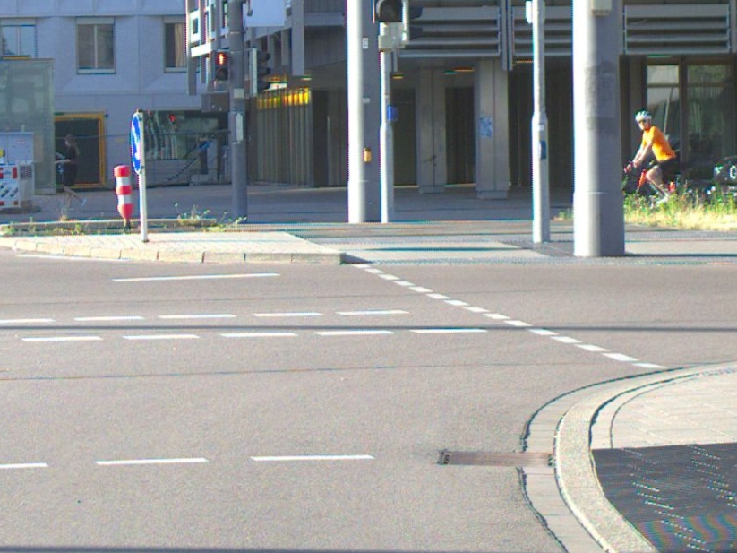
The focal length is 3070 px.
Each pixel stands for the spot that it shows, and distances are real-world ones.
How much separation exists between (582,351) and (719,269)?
8325 mm

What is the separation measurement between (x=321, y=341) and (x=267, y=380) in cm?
274

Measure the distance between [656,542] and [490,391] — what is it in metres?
6.00

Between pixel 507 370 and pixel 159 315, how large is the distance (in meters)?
5.20

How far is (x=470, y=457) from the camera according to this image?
13892mm

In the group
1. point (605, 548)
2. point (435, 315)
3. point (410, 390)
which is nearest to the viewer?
point (605, 548)

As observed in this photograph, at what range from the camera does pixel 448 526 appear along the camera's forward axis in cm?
1144

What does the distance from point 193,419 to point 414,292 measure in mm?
9880

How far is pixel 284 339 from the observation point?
20.8 metres

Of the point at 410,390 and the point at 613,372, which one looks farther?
the point at 613,372

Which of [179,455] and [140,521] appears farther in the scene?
[179,455]

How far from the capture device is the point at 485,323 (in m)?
22.4

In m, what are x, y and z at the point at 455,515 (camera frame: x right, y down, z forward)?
(0.33, 0.91, 11.79)

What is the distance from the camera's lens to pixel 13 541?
11110 mm

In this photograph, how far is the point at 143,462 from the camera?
13553 mm

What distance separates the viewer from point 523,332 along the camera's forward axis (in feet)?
70.2

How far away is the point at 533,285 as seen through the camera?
2586cm

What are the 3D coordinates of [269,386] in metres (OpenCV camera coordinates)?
(-0.56, 0.61, 17.33)

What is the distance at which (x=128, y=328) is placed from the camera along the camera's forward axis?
21771 millimetres

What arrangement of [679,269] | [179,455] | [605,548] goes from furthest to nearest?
1. [679,269]
2. [179,455]
3. [605,548]

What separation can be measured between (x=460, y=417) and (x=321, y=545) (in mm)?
4472

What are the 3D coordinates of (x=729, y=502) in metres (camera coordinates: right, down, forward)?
(1.41, 0.88, 12.16)

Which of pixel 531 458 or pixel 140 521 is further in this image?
pixel 531 458
